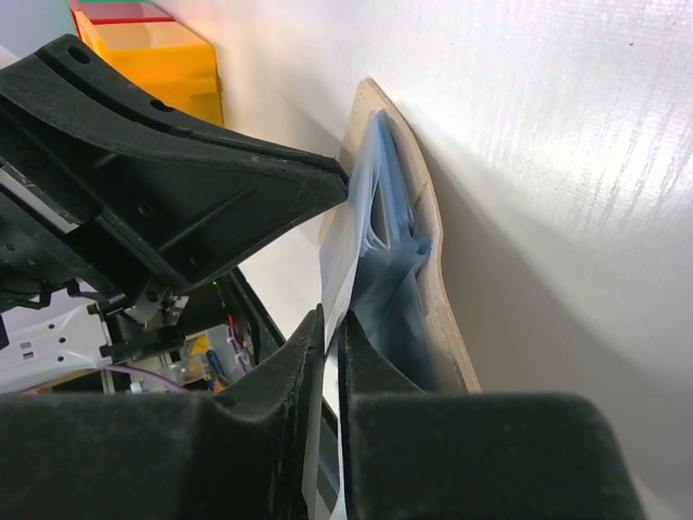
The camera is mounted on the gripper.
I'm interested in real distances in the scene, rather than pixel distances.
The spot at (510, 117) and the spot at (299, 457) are 9.5 cm apart.
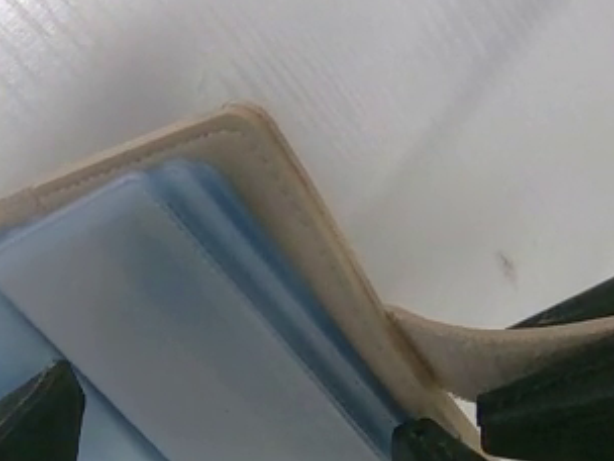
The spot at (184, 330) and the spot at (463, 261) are 10.9 cm apart.
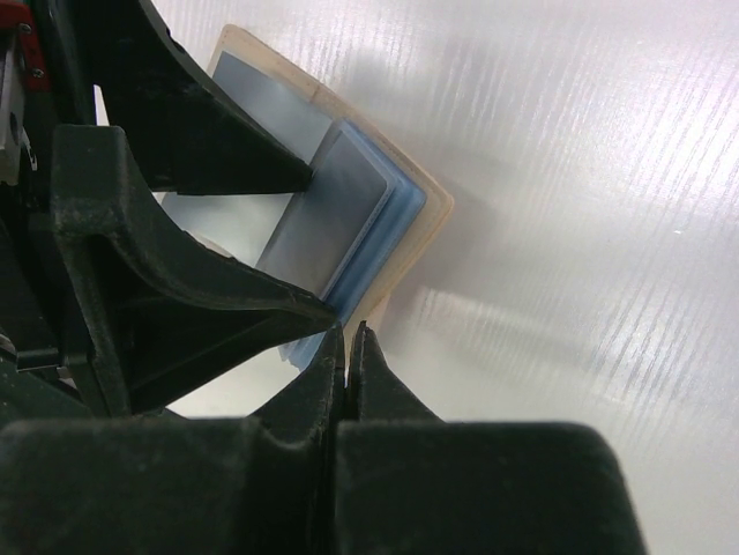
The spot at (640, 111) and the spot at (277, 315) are 15.1 cm apart.
